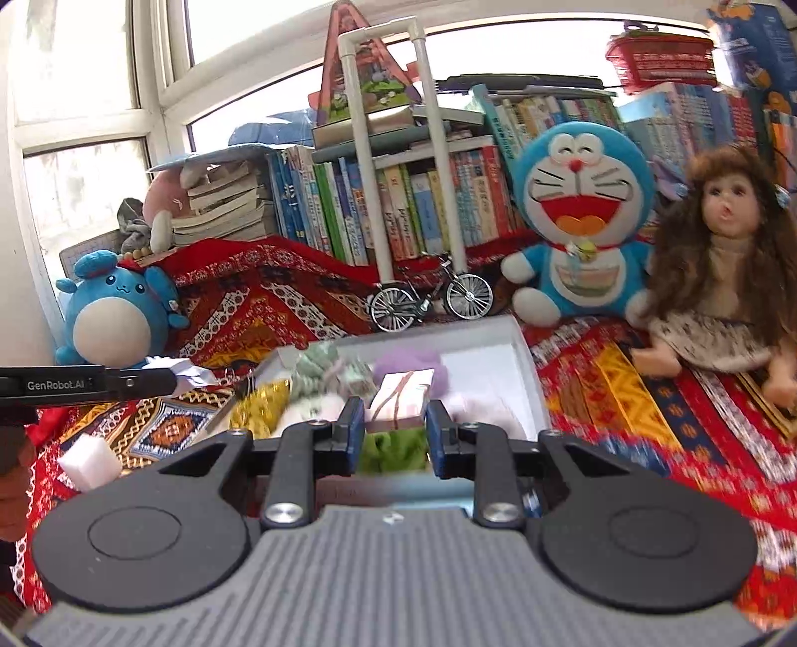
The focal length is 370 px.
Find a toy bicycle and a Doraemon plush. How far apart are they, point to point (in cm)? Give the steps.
Toy bicycle: at (397, 306), depth ≈ 53.0 cm
Doraemon plush: at (582, 180), depth ≈ 34.3 cm
Difference in the image plane ≈ 23.7 cm
Depth difference = 53.0 - 34.3 = 18.7 cm
Distance = √(difference in the image plane² + depth difference²) = √(23.7² + 18.7²) = 30.2 cm
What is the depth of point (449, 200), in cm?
50.1
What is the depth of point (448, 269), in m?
0.529
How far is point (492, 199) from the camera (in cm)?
51.0
